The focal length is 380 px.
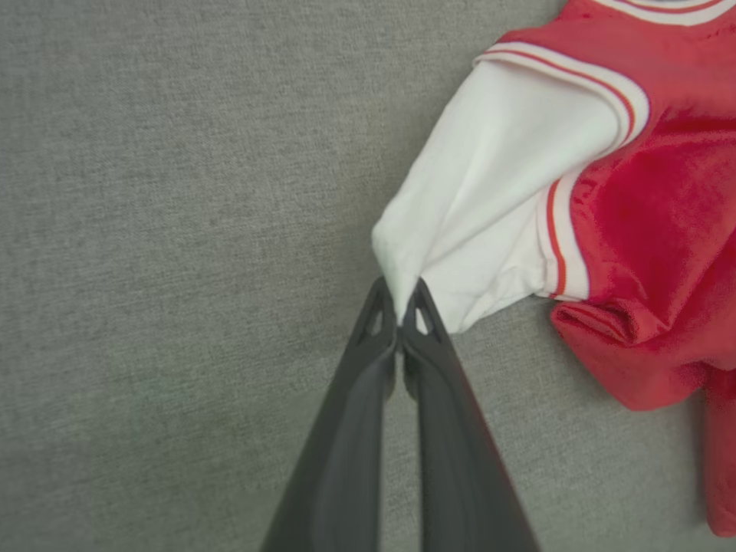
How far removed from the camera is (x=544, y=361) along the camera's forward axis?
0.521ft

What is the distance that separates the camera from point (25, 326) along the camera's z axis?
12.3 centimetres

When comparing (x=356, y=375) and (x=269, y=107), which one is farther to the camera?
(x=269, y=107)

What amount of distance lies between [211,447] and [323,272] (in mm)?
71

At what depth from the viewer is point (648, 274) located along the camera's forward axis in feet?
0.48

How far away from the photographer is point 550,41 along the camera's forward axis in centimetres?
13.7

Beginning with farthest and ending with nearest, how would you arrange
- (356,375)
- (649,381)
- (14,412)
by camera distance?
(649,381)
(14,412)
(356,375)

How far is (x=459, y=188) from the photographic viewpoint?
12.1cm

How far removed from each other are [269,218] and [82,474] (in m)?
0.10

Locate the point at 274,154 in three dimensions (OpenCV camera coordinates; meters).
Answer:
(-0.036, -0.047, 0.143)

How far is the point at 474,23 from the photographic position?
0.17m

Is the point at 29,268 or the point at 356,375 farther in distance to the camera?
the point at 29,268

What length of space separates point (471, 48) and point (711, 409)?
0.20 metres

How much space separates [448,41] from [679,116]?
0.11 m

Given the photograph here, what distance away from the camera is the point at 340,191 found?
0.480ft

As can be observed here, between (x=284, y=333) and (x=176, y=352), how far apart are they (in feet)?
0.12

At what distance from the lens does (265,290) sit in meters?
0.14

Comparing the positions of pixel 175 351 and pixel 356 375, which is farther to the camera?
pixel 175 351

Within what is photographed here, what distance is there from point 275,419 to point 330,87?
130 mm

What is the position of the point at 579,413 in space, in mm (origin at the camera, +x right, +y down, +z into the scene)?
(94, 61, 162)

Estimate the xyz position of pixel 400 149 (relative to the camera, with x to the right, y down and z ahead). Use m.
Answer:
(0.014, -0.053, 0.153)

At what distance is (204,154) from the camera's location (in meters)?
0.14

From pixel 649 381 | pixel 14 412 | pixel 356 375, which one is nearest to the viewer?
pixel 356 375
